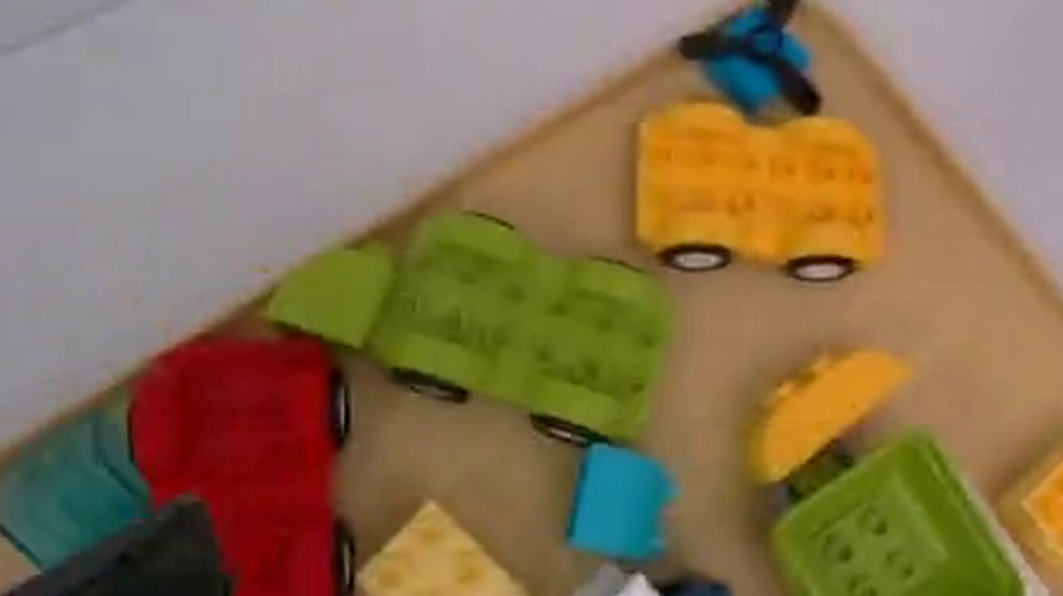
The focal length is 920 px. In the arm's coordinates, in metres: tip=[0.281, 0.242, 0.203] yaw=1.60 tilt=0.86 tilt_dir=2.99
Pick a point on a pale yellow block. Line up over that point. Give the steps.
Pale yellow block: at (446, 585)
Going straight down, the gripper lands at: (524, 570)
Gap right in the image ≈ -0.025 m
Gap up in the image ≈ -0.004 m
Image right, in the arm's axes = (cos(yaw), sin(yaw)) = (cos(1.60), sin(1.60)) = (-0.029, 1.000)
Image up, in the arm's axes = (-sin(yaw), cos(yaw)) = (-1.000, -0.029)
Move = gap right · image right + gap up · image up = -0.025 · (-0.029, 1.000) + (-0.004) · (-1.000, -0.029) = (0.005, -0.025) m
Target = tip + move = (0.281, 0.242) + (0.005, -0.025) = (0.286, 0.217) m
Distance to move = √(0.005² + (-0.025)²) = 0.025 m
Lined up before the move (within 0.02 m)? 0.025 ≥ 0.02, so no
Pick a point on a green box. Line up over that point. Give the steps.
Green box: at (899, 568)
Going straight down, the gripper lands at: (524, 570)
Gap right in the image ≈ 0.125 m
Gap up in the image ≈ 0.000 m
Image right, in the arm's axes = (cos(yaw), sin(yaw)) = (cos(1.60), sin(1.60)) = (-0.029, 1.000)
Image up, in the arm's axes = (-sin(yaw), cos(yaw)) = (-1.000, -0.029)
Move = gap right · image right + gap up · image up = 0.125 · (-0.029, 1.000) + 0.000 · (-1.000, -0.029) = (-0.004, 0.125) m
Target = tip + move = (0.281, 0.242) + (-0.004, 0.125) = (0.277, 0.367) m
Distance to move = √((-0.004)² + 0.125²) = 0.125 m
Lined up before the move (within 0.02 m)? 0.125 ≥ 0.02, so no
